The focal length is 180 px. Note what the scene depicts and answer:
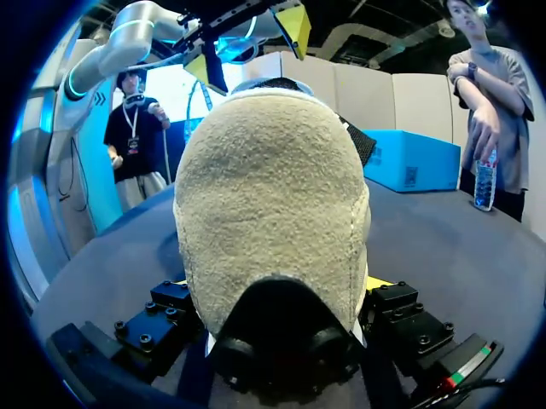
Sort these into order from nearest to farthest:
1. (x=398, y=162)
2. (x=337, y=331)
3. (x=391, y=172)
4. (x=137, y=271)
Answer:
(x=337, y=331), (x=137, y=271), (x=398, y=162), (x=391, y=172)

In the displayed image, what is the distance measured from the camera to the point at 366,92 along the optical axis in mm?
1688

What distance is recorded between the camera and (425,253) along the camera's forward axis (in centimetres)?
15.0

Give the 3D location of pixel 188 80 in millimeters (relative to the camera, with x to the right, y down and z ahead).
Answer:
(-960, -1294, 1254)

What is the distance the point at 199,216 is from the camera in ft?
0.18

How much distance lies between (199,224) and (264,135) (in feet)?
0.12

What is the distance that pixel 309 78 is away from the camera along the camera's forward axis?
5.067 ft

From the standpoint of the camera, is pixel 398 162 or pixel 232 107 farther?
pixel 398 162

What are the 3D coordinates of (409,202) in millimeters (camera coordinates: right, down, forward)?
(245, -15, 293)

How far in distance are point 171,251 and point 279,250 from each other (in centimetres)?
18.7

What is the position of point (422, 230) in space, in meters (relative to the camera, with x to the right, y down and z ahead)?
(0.192, 0.029, 0.195)

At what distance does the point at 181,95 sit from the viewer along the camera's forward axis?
50.45 inches

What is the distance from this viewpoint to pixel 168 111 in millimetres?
1279

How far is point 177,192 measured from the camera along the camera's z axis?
0.06m

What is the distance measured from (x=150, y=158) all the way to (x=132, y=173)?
0.18 metres

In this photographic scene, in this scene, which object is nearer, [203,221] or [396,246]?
[203,221]

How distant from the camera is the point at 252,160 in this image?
5.4 centimetres

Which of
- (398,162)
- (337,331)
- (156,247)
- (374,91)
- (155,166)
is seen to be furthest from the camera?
(374,91)

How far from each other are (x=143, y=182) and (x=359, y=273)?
136.9 centimetres

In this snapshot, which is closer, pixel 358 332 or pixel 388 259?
pixel 358 332

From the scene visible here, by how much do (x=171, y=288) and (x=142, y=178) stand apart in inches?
51.15

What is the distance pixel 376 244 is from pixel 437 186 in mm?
378

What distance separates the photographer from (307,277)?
2.07 inches
